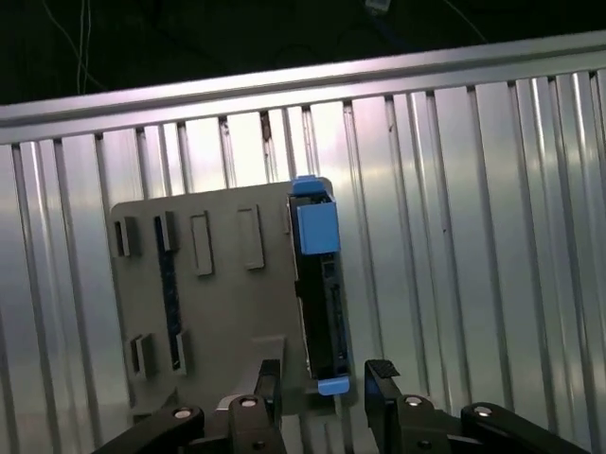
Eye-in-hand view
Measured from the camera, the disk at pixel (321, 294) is 20.2cm away.
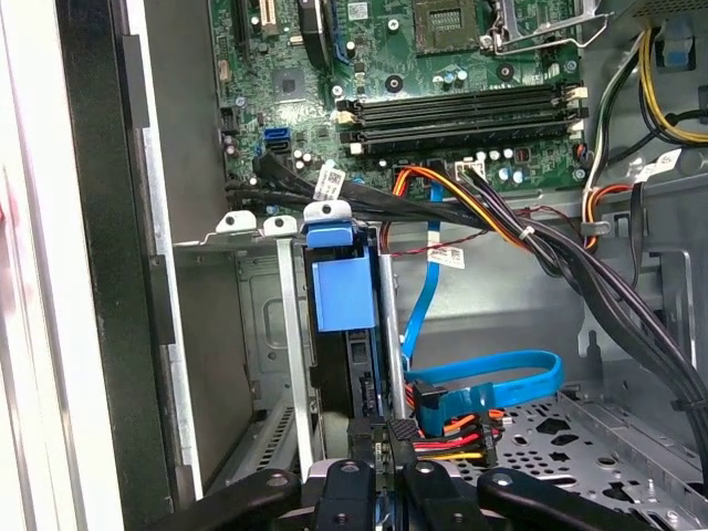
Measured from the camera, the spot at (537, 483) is 10.2cm away.
